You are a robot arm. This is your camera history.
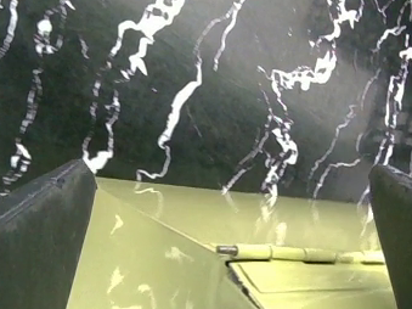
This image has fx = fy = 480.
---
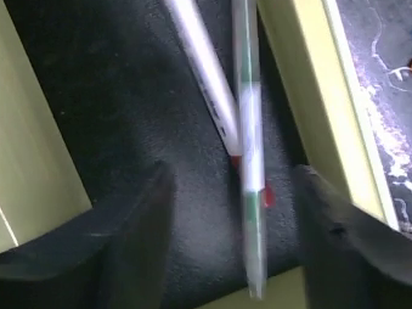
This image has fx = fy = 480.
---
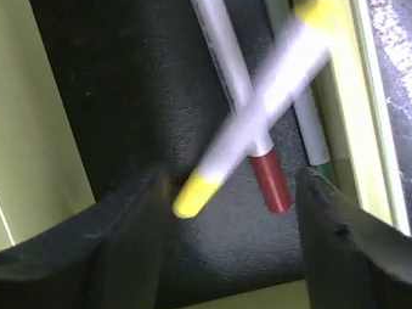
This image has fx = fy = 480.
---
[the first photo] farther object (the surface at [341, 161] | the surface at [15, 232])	The surface at [341, 161]
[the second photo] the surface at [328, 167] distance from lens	20.3 cm
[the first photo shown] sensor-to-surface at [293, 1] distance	34.4 cm
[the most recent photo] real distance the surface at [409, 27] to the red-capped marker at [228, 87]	13.7 cm
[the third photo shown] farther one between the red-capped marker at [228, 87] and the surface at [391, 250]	The red-capped marker at [228, 87]
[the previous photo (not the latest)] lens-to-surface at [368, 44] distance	29.6 cm
